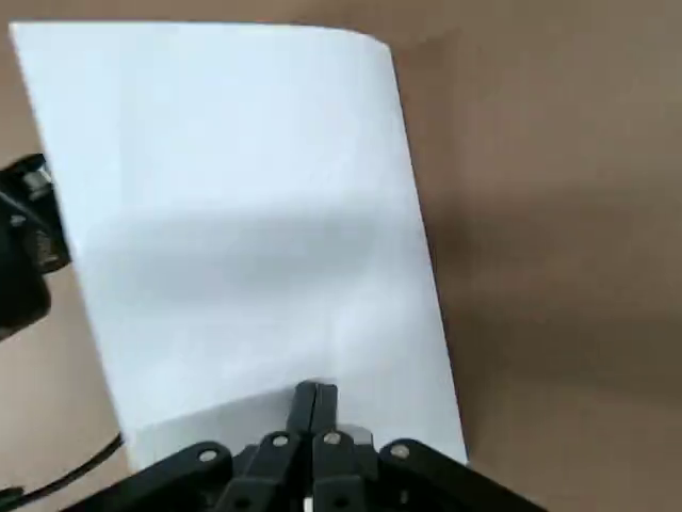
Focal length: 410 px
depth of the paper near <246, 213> approx. 144 mm
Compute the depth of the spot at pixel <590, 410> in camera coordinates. approx. 176 mm
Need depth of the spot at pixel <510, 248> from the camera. approx. 180 mm
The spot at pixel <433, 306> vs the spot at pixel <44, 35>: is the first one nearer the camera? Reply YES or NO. NO
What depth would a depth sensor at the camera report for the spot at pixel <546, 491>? approx. 197 mm
